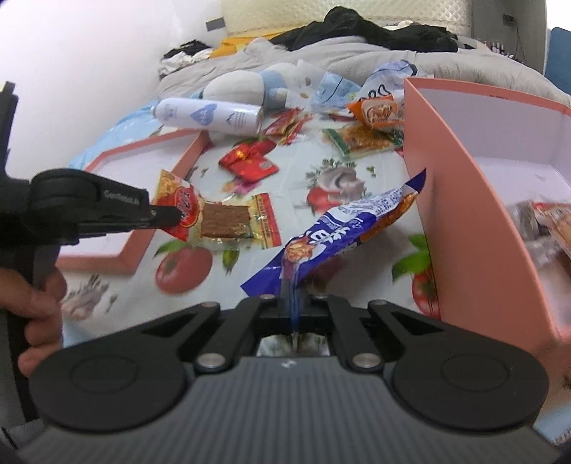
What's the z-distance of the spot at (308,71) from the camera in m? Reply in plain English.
That's 0.506 meters.
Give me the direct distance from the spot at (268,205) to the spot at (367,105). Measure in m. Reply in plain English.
Looks like 0.226 meters.
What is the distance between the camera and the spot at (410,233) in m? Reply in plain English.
About 0.248 meters.
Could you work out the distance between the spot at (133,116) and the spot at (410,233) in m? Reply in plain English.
Somewhere around 1.055 meters.
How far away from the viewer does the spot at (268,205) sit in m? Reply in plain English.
About 0.316 meters.
